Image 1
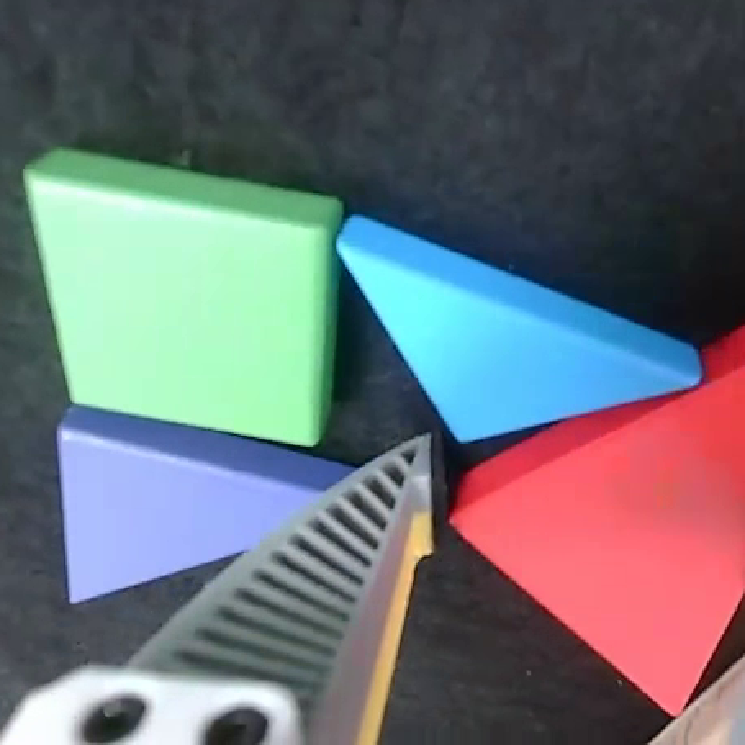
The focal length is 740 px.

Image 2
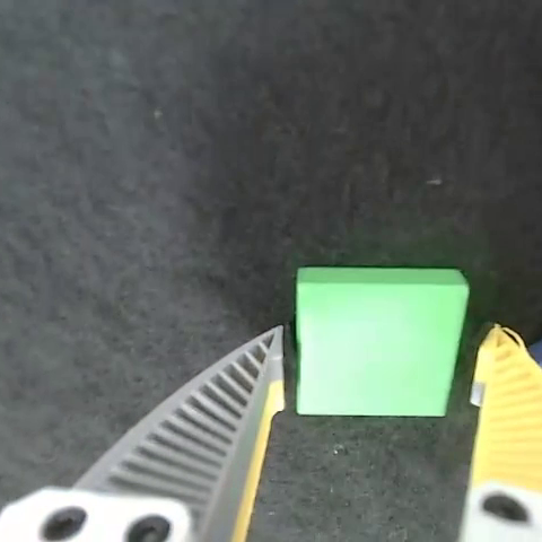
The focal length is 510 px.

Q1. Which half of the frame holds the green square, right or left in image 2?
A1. right

